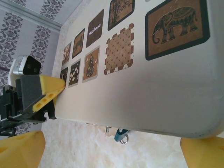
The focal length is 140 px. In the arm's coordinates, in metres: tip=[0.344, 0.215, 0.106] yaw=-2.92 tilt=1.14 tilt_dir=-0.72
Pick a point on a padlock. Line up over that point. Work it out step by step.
Padlock: at (121, 134)
Where the gripper would land: (123, 137)
Offset right in the image ≈ -0.081 m
Offset up in the image ≈ 0.006 m
Image right, in the arm's axes = (cos(yaw), sin(yaw)) = (cos(-2.92), sin(-2.92)) = (-0.976, -0.220)
Image up, in the arm's axes = (-sin(yaw), cos(yaw)) = (0.220, -0.976)
Move = offset right × image right + offset up × image up = -0.081 × (-0.976, -0.220) + 0.006 × (0.220, -0.976) = (0.080, 0.012) m
New position = tip + move = (0.344, 0.215) + (0.080, 0.012) = (0.424, 0.227) m
Distance to move = √(0.080² + 0.012²) = 0.081 m
Lined up before moving (within 0.02 m)? 0.081 ≥ 0.02, so no
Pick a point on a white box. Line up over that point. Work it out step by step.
White box: at (164, 91)
Where the gripper would land: (123, 137)
Offset right in the image ≈ 0.037 m
Offset up in the image ≈ 0.025 m
Image right, in the arm's axes = (cos(yaw), sin(yaw)) = (cos(-2.92), sin(-2.92)) = (-0.976, -0.220)
Image up, in the arm's axes = (-sin(yaw), cos(yaw)) = (0.220, -0.976)
Move = offset right × image right + offset up × image up = 0.037 × (-0.976, -0.220) + 0.025 × (0.220, -0.976) = (-0.031, -0.033) m
New position = tip + move = (0.344, 0.215) + (-0.031, -0.033) = (0.313, 0.182) m
Distance to move = √((-0.031)² + (-0.033)²) = 0.045 m
Lined up before moving (within 0.02 m)? 0.045 ≥ 0.02, so no
